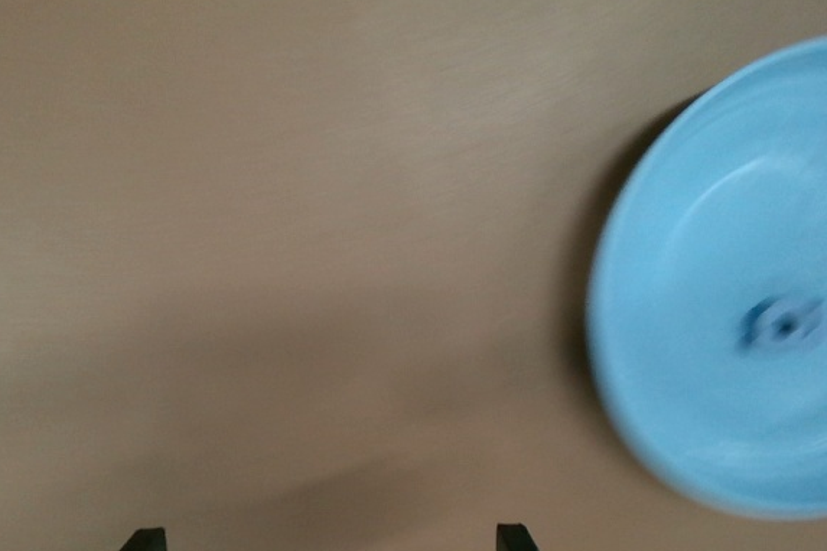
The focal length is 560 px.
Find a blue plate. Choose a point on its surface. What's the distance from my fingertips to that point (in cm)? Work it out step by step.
Where the fingertips would meet: pixel (331, 535), depth ≈ 16.4 cm
Blue plate: pixel (706, 316), depth ≈ 25.3 cm
Ahead = object depth − fingertip depth = 25.3 − 16.4 = 8.9 cm
Right of the fingertips ≈ 16.5 cm
Down from the fingertips ≈ -6.7 cm
Total distance = √(ahead² + right² + down²) = √(8.9² + 16.5² + (-6.7)²) = 19.9 cm
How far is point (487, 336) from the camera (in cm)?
25.4
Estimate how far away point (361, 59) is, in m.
0.23
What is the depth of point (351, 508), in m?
0.27
